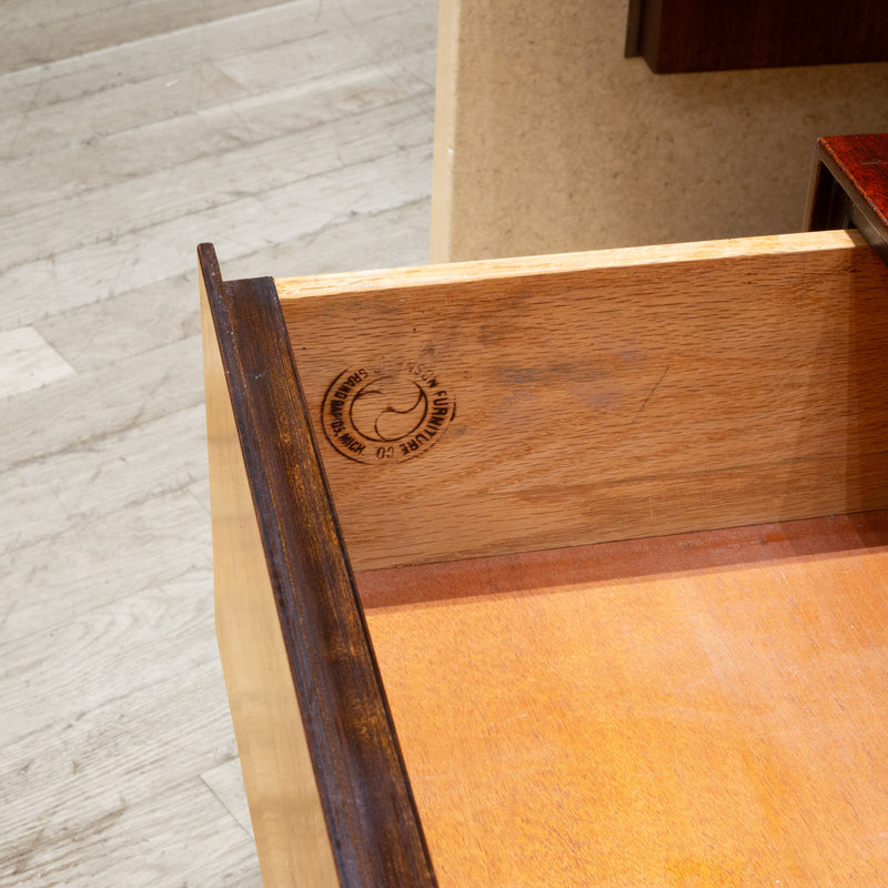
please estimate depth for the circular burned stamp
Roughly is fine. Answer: ~57cm.
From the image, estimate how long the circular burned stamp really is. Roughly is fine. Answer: ~4cm.
